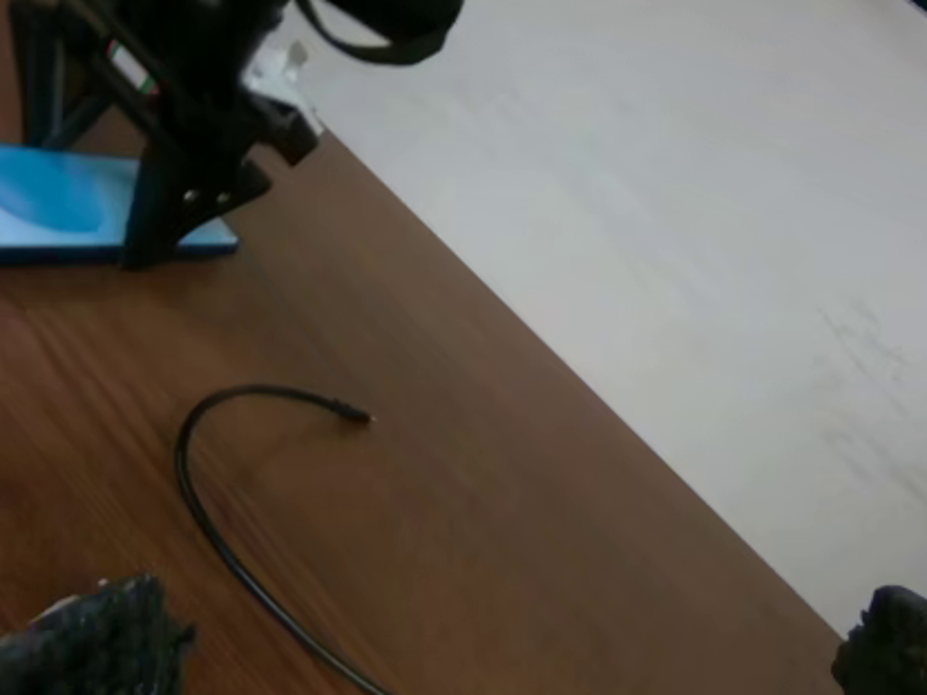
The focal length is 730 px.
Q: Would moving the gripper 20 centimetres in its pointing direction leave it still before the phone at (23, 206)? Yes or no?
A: Yes
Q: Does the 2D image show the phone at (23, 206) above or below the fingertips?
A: Above
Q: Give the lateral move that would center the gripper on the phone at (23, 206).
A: 23.4 centimetres left
